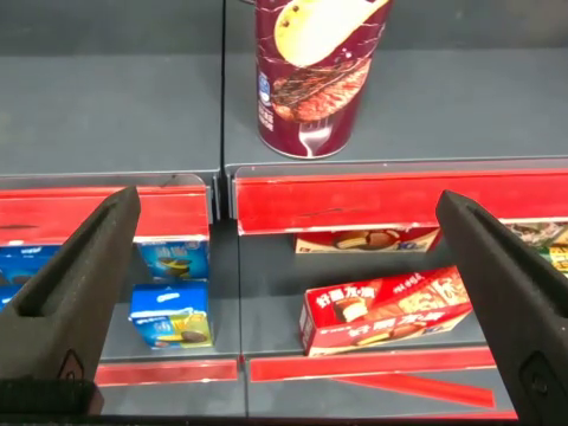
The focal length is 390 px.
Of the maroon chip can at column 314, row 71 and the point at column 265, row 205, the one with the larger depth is the point at column 265, row 205.
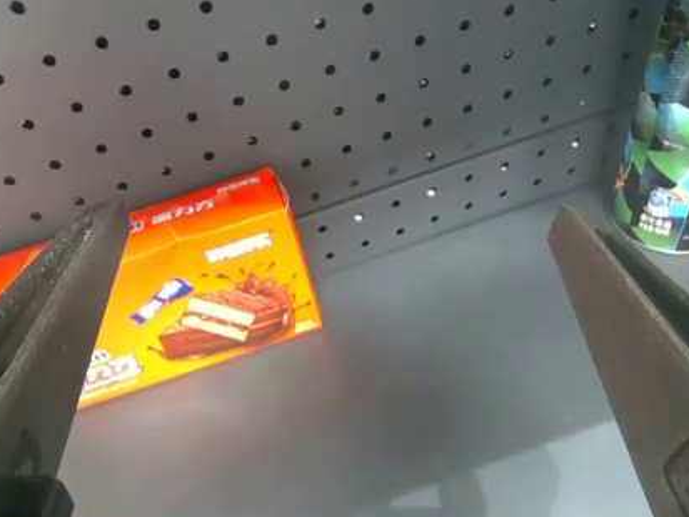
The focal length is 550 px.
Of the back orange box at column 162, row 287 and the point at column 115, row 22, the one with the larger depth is the back orange box at column 162, row 287.
